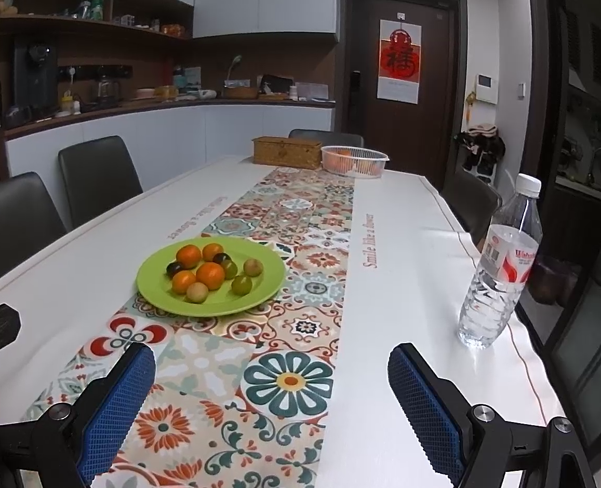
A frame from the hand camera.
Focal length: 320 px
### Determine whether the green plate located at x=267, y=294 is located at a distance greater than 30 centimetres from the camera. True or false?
true

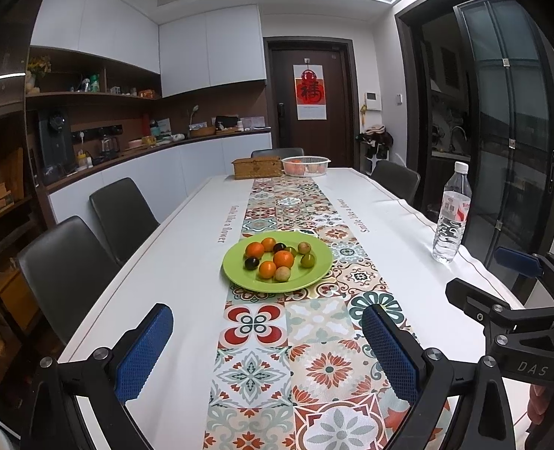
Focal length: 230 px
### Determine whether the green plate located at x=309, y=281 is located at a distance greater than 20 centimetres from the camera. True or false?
true

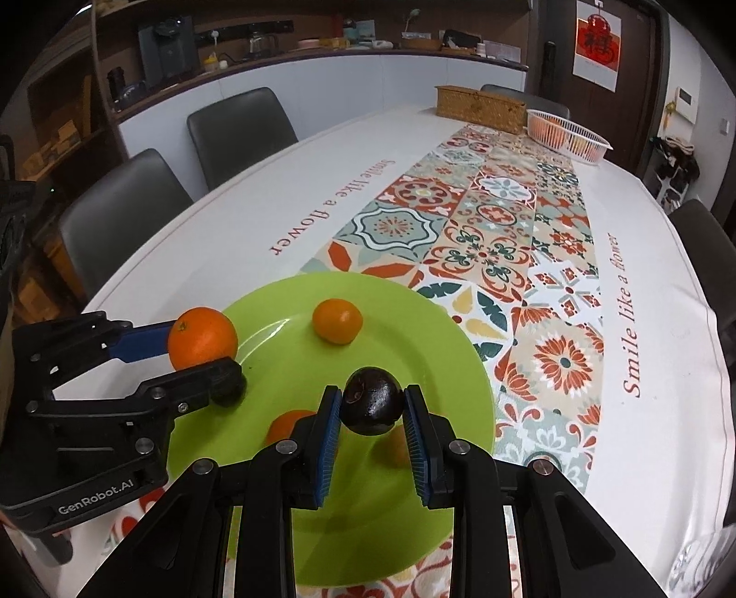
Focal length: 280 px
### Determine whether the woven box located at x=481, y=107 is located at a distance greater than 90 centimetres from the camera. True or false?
false

